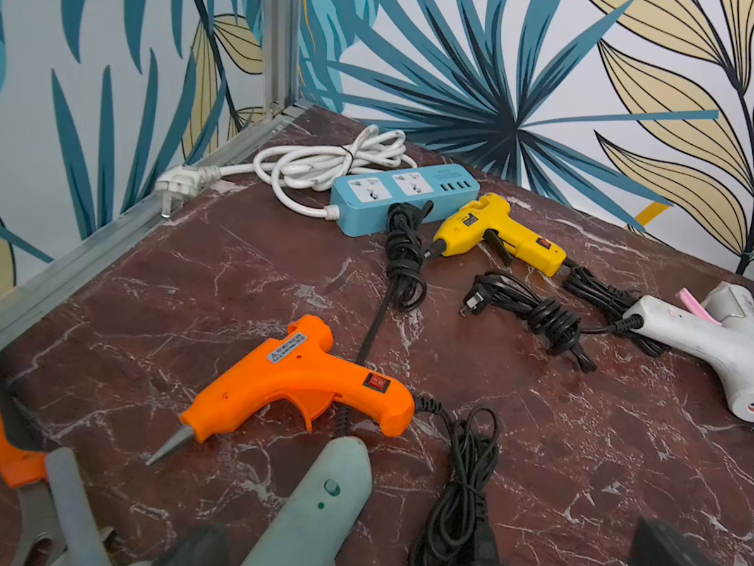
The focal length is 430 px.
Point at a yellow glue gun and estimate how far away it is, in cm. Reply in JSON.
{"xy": [500, 234], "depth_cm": 43.8}
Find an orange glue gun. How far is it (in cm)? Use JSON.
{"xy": [295, 380], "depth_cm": 26.7}
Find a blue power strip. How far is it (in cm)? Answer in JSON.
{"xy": [409, 190], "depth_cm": 42.7}
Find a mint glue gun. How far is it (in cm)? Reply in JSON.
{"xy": [308, 532], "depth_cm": 21.2}
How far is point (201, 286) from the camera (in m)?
0.325
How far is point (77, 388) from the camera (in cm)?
25.5
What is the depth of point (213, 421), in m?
0.246
